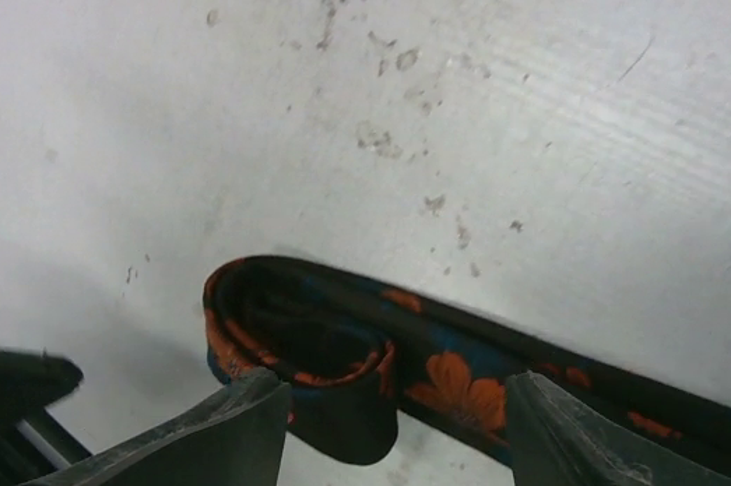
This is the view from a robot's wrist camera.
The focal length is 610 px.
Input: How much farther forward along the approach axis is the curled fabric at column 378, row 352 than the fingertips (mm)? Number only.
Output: 45
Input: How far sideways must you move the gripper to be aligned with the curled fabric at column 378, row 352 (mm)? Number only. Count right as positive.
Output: -7
